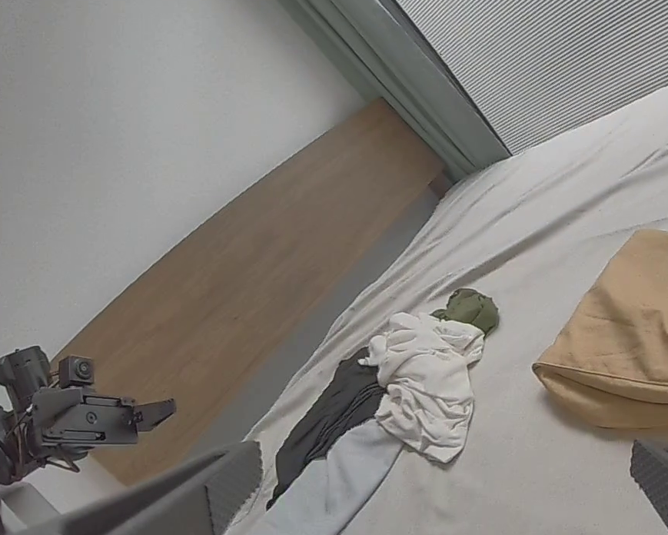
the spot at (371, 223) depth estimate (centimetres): 134
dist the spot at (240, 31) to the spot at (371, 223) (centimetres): 87
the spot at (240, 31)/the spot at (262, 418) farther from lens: spot at (240, 31)
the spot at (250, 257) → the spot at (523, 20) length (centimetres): 113
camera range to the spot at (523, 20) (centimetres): 104
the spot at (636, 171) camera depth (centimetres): 57
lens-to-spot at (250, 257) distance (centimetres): 117
